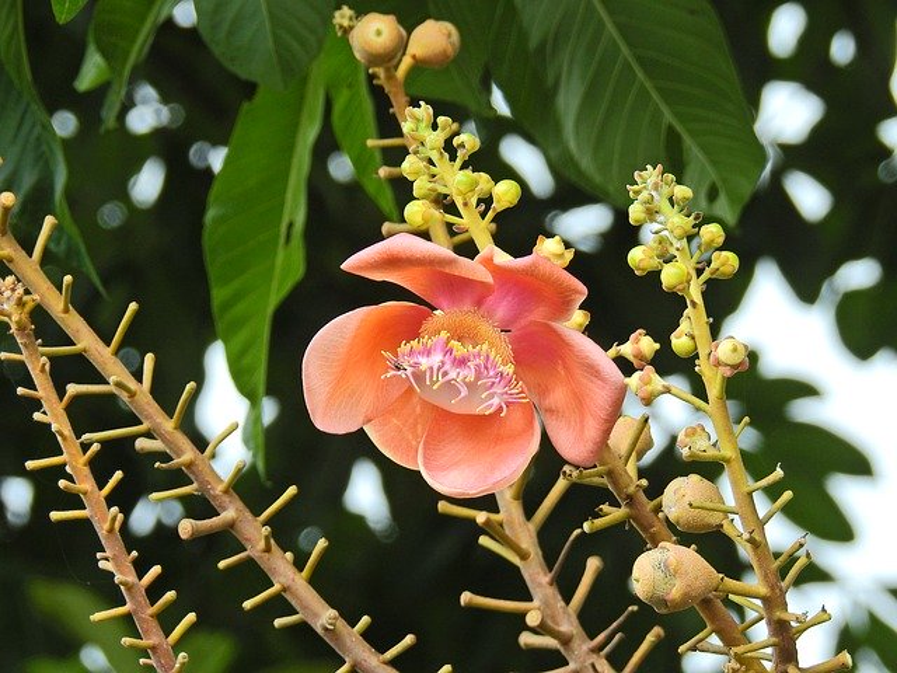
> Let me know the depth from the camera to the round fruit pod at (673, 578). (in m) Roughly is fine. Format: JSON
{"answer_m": 0.55}
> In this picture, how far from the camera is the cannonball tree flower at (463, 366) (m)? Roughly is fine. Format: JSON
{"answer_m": 0.62}
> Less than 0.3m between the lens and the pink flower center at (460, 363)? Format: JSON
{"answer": false}
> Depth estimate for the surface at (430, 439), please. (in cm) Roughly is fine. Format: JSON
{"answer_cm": 63}
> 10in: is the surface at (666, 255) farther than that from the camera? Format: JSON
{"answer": true}
